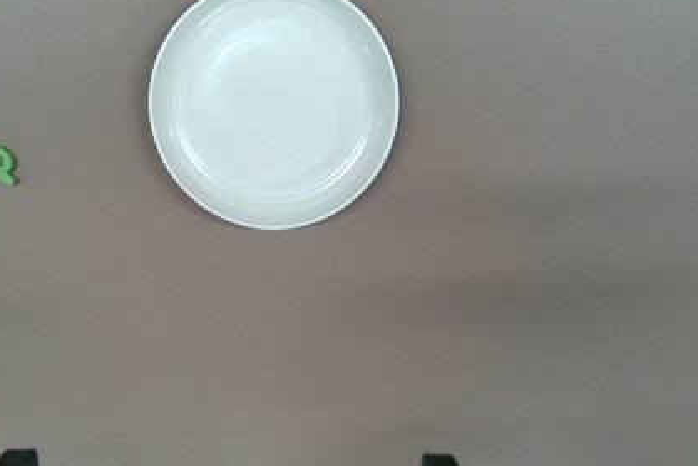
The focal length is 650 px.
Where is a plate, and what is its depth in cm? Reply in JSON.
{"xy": [272, 91], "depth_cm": 52.8}
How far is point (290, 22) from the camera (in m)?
0.51
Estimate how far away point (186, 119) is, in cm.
53.0
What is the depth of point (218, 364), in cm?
60.1
